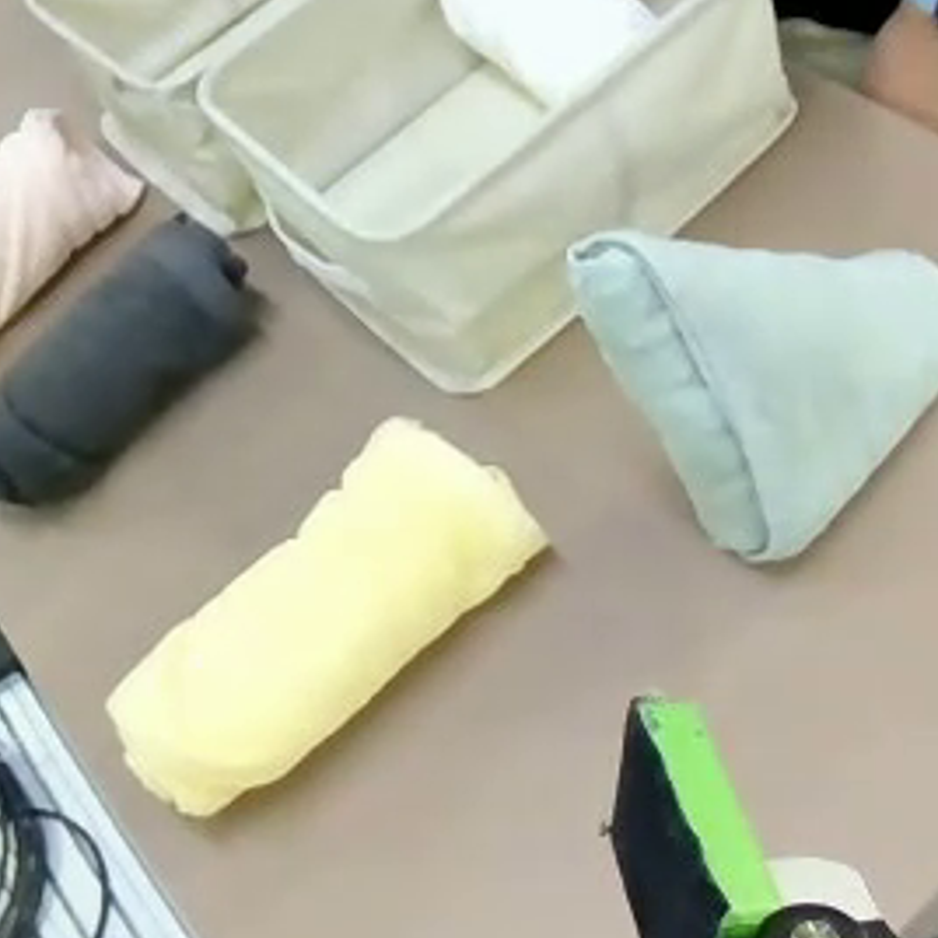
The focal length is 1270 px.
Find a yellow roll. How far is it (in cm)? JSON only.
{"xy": [421, 526], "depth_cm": 59.1}
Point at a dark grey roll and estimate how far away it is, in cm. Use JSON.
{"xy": [166, 313], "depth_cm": 75.0}
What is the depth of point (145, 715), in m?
0.583
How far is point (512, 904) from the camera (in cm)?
53.1
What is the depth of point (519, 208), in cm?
62.6
